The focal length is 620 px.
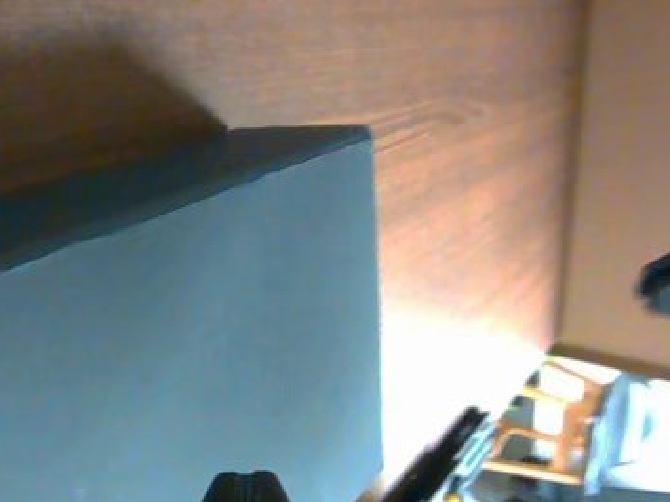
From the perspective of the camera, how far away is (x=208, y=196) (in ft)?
0.632

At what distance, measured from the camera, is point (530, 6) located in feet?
2.178

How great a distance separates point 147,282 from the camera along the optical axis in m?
0.175

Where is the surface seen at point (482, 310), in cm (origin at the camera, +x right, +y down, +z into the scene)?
(15.3, 6.4, 67.9)

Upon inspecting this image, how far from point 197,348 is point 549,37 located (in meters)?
0.659

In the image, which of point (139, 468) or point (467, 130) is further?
point (467, 130)

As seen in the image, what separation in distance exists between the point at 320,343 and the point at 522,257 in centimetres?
55.8

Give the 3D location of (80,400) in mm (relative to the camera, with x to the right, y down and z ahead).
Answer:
(-69, 41, 159)

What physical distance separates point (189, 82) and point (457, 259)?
0.368m

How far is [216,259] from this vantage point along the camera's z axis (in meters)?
0.199

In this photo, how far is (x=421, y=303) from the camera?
54.5 centimetres

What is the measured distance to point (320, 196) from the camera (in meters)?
0.246

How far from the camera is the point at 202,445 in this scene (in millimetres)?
204

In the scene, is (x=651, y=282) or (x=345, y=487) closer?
(x=651, y=282)

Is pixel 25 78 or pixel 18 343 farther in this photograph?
pixel 25 78

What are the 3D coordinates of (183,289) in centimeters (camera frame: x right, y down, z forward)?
(-4.7, 1.2, 18.8)

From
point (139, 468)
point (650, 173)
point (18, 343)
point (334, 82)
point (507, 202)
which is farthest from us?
point (650, 173)

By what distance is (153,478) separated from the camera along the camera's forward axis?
0.610ft

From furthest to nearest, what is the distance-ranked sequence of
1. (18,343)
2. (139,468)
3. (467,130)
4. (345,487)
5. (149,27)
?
(467,130)
(345,487)
(149,27)
(139,468)
(18,343)

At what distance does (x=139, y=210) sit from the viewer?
174mm

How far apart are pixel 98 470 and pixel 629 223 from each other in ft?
2.960

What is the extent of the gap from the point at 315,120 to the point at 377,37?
0.294ft
